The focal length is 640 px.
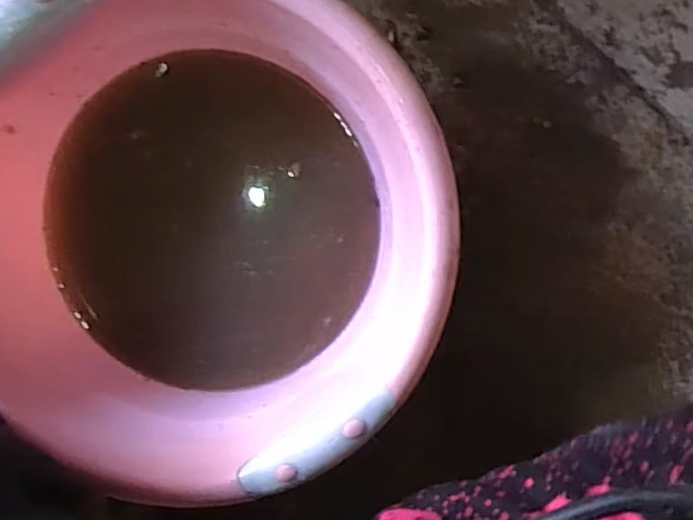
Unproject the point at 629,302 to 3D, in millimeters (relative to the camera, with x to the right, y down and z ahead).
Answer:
(245, 37, 553)

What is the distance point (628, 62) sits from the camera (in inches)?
19.82

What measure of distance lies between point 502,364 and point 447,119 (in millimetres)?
224

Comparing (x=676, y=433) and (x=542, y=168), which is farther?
(x=542, y=168)

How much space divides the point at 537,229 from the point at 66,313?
1.280 ft

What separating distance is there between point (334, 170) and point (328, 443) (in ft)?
0.67

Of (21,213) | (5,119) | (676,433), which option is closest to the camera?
(676,433)

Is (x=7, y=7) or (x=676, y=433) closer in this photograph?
(x=676, y=433)

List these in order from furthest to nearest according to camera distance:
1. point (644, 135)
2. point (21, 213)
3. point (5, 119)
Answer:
1. point (644, 135)
2. point (21, 213)
3. point (5, 119)

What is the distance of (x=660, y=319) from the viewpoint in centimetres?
55.1

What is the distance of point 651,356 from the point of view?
55.5cm

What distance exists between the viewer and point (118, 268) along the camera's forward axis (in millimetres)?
520

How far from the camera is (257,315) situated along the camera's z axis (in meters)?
0.51

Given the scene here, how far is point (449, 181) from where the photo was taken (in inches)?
15.35

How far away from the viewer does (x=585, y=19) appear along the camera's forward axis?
19.73 inches

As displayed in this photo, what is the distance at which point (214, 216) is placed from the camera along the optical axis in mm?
509

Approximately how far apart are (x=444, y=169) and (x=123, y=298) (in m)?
0.29

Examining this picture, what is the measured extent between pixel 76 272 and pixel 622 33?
1.534ft

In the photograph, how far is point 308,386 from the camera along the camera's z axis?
480mm

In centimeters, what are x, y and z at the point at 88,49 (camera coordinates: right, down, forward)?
(-16.9, -13.8, 42.5)

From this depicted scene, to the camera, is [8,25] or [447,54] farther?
[447,54]

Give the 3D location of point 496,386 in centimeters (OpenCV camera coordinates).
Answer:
(13.7, 11.5, 58.1)

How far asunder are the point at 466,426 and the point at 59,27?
1.470ft
